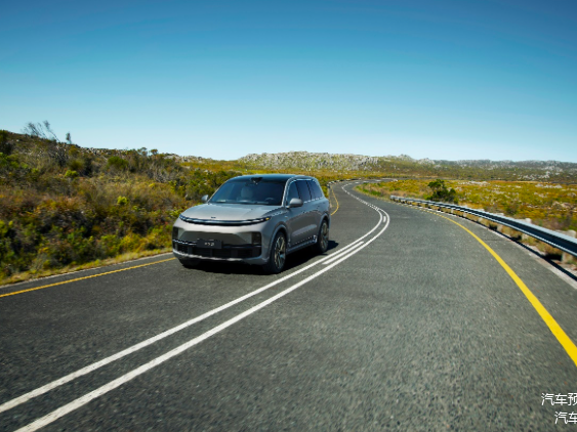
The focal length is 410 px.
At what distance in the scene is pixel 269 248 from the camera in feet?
24.6

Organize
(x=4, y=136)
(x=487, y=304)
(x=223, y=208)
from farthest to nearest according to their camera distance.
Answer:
(x=4, y=136)
(x=223, y=208)
(x=487, y=304)

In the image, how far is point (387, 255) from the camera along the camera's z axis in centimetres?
1033

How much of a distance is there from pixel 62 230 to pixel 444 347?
8784mm

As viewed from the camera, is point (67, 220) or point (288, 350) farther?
point (67, 220)

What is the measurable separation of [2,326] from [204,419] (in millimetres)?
3232

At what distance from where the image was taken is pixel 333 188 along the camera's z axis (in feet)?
242

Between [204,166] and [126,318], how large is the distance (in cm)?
5357

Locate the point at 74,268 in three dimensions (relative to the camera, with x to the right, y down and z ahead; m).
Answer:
(-4.17, 1.03, 8.02)

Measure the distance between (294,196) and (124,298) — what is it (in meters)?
4.48

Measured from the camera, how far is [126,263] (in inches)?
340

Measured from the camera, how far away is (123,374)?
3.49 meters

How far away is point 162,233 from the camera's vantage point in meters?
11.8

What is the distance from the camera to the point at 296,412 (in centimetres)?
295

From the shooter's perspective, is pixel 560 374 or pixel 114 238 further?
pixel 114 238

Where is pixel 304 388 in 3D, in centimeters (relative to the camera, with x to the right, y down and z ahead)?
(13, 138, 331)

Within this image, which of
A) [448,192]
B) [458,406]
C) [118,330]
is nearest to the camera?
[458,406]

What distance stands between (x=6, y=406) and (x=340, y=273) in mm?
5910

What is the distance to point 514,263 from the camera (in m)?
9.67

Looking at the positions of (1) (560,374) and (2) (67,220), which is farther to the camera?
(2) (67,220)

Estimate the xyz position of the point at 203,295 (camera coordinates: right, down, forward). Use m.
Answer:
(-1.27, 1.18, 6.15)

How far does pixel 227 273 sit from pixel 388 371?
451cm

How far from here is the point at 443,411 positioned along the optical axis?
303 centimetres
